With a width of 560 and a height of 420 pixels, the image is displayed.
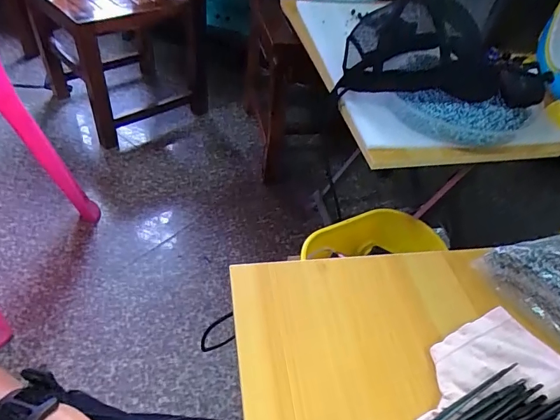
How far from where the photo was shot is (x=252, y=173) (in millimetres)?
1307

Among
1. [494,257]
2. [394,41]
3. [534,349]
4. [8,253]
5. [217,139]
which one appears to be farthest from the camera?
[217,139]

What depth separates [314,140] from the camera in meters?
1.375

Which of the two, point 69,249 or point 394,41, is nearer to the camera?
point 394,41

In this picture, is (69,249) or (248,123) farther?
(248,123)

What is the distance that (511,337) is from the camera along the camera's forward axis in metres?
0.371

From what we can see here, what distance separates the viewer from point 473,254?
437 millimetres

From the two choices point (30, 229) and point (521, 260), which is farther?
point (30, 229)

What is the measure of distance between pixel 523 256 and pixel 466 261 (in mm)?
53

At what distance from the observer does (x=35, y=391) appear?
21.3 cm

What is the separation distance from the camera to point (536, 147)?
0.598 meters

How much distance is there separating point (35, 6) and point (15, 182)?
0.505 meters

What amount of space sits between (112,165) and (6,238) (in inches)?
14.01

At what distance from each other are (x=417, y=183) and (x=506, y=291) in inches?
37.23

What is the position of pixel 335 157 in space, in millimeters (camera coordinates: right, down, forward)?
(182, -174, 1387)

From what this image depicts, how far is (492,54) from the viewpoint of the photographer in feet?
2.591

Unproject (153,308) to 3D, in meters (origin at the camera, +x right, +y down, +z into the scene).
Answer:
(-0.290, 0.227, 0.940)

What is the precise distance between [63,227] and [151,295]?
1.072ft

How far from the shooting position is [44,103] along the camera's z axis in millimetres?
1373

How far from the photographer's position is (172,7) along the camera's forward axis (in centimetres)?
116.4

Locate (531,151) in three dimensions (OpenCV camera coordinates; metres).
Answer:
(0.359, -0.084, 0.599)

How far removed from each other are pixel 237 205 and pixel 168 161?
0.280 meters

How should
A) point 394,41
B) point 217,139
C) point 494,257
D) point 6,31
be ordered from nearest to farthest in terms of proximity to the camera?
point 494,257, point 394,41, point 217,139, point 6,31
